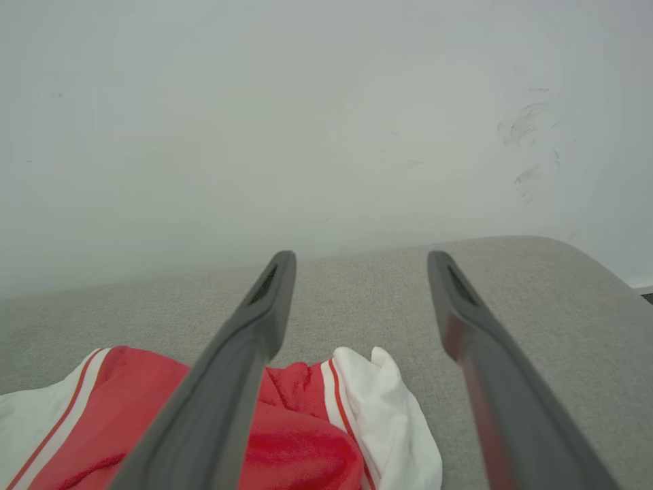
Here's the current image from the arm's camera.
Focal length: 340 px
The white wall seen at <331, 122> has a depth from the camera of 20.9 in.
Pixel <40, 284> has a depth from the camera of 27.8 in.
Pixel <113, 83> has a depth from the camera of 20.3 in.
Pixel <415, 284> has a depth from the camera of 14.8 in.
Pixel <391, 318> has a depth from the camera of 13.0 in.
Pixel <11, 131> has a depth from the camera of 21.9 in.
